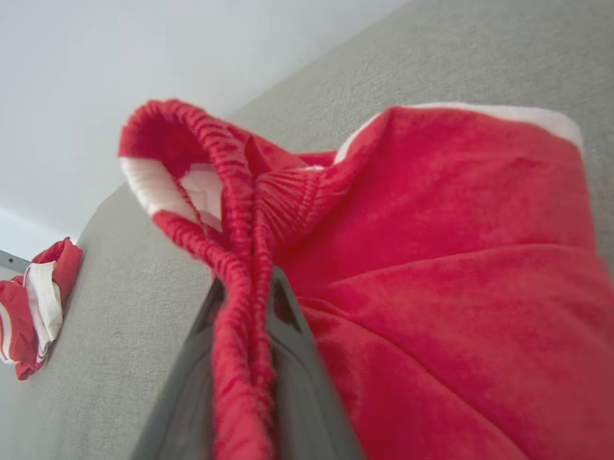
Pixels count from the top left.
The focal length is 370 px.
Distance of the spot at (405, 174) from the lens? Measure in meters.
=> 0.155 m
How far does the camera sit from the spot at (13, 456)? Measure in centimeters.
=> 36.3 cm
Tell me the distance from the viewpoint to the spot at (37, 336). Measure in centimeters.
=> 40.5 cm
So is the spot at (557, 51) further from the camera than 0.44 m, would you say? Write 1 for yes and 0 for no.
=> 0
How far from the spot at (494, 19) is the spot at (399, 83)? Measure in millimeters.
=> 59 mm
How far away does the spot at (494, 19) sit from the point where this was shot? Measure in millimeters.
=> 233 mm
